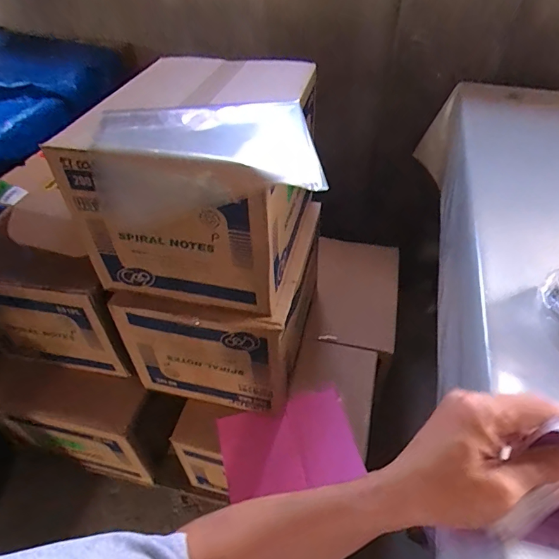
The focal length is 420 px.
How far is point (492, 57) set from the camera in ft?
3.762

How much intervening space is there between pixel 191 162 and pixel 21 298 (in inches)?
19.64

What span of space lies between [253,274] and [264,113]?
250 mm

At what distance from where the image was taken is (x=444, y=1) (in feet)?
3.609

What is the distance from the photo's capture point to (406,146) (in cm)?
129.5

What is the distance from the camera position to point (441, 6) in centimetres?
110.9

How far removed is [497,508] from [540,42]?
4.249 ft

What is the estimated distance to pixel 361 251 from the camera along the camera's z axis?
1.269 metres

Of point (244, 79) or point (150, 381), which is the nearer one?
point (244, 79)

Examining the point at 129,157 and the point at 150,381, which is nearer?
the point at 129,157

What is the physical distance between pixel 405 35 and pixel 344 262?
2.164 ft

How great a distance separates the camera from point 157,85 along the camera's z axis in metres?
0.730

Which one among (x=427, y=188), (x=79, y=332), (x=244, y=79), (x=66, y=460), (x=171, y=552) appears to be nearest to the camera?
(x=171, y=552)

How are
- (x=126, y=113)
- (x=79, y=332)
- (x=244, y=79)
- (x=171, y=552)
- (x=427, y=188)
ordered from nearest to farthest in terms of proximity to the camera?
(x=171, y=552)
(x=126, y=113)
(x=244, y=79)
(x=79, y=332)
(x=427, y=188)

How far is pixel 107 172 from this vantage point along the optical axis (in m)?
0.590

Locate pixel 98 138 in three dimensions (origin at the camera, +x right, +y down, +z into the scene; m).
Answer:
(-0.258, -0.200, 0.595)

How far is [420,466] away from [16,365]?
97.9 cm

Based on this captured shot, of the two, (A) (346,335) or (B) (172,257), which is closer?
(B) (172,257)

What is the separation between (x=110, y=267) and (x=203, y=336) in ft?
0.674

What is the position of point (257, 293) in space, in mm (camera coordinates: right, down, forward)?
(-37, 23, 713)

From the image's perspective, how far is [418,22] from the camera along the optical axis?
1.147 m

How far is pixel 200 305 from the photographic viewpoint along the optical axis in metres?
0.748

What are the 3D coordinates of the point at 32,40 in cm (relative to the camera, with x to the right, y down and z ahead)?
(-74.1, -71.8, 125.4)
